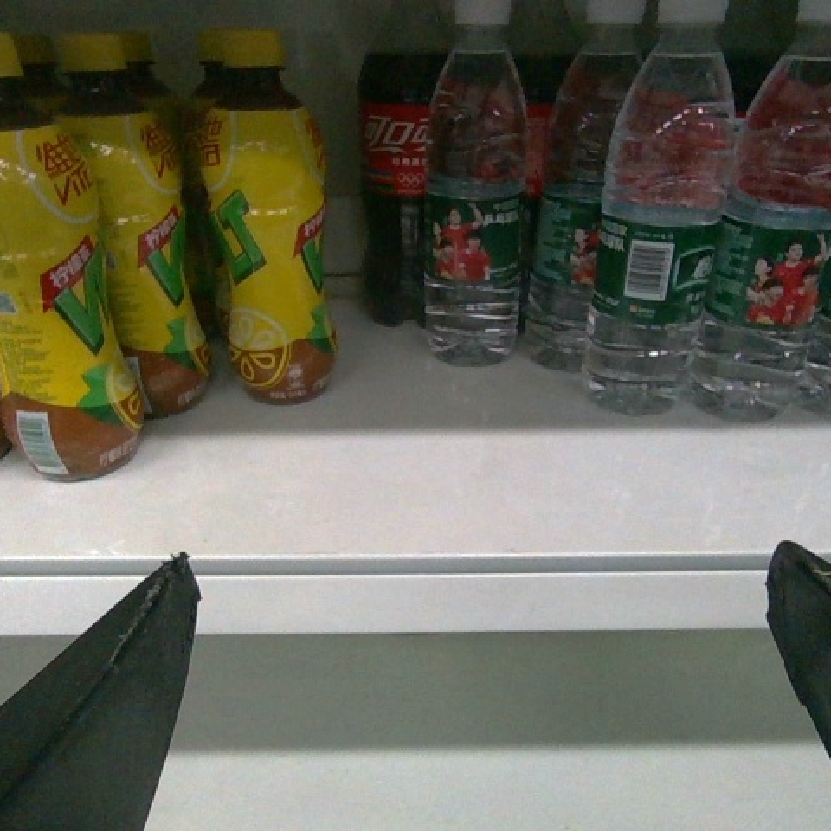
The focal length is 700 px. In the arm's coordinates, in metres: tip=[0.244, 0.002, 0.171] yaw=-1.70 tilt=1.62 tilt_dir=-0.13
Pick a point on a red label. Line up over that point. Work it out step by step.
Red label: at (393, 128)
Where the gripper would land: below the image
Offset right in the image ≈ -0.018 m
Offset up in the image ≈ 0.420 m
Image right, in the arm's axes = (cos(yaw), sin(yaw)) = (cos(-1.70), sin(-1.70)) = (-0.129, -0.992)
Image up, in the arm's axes = (-sin(yaw), cos(yaw)) = (0.992, -0.129)
Move = offset right × image right + offset up × image up = -0.018 × (-0.129, -0.992) + 0.420 × (0.992, -0.129) = (0.419, -0.036) m
New position = tip + move = (0.244, 0.002) + (0.419, -0.036) = (0.663, -0.034) m
Distance to move = √(0.419² + (-0.036)²) = 0.421 m
Lined up before moving (within 0.02 m)? 0.421 ≥ 0.02, so no
